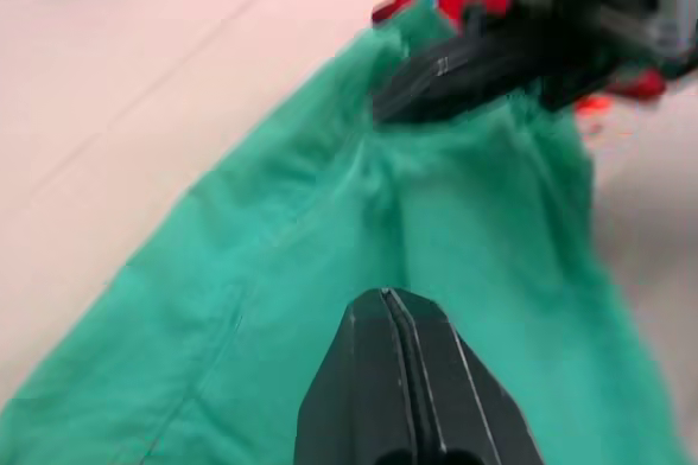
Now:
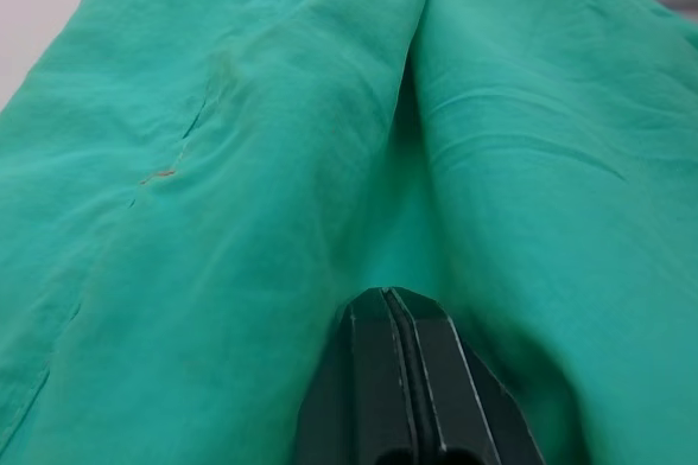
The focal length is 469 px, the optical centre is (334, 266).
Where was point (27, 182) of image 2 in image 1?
[229, 228]
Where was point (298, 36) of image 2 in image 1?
[372, 182]
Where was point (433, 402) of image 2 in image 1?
on the gripper
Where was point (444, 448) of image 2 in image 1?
on the gripper
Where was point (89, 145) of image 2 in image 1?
[257, 214]
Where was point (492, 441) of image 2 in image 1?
on the gripper
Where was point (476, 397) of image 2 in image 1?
on the gripper
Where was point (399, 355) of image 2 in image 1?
on the gripper
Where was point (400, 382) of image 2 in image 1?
on the gripper
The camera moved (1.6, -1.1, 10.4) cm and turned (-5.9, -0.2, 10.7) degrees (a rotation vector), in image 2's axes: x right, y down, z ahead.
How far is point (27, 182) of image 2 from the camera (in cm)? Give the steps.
Same point in image 1: (229, 228)
Lens distortion: small
With the camera's turn undone = (229, 228) rotated by (5.9, 0.2, -10.7) degrees = (220, 200)
Parallax in x = 220 − 27 = 193 px
Pixels from centre = 220 − 334 = -114 px
Depth = (focal length × move right − pixels from centre × move ahead) ÷ parallax = (469 × 1.6 − (-114) × 10.4) ÷ 193 = (750.4 − (-1185.6)) ÷ 193 = 1936 ÷ 193 = 10.0 cm
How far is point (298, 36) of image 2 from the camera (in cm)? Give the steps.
Same point in image 1: (372, 182)
Lens distortion: small
With the camera's turn undone = (372, 182) rotated by (5.9, 0.2, -10.7) degrees = (353, 125)
Parallax in y = 125 − 36 = 89 px
Pixels from centre = 125 − 266 = -141 px
Depth = (focal length × move down − pixels from centre × move ahead) ÷ parallax = (469 × (-1.1) − (-141) × 10.4) ÷ 89 = (-515.9 − (-1466.4)) ÷ 89 = 950.5 ÷ 89 = 10.7 cm
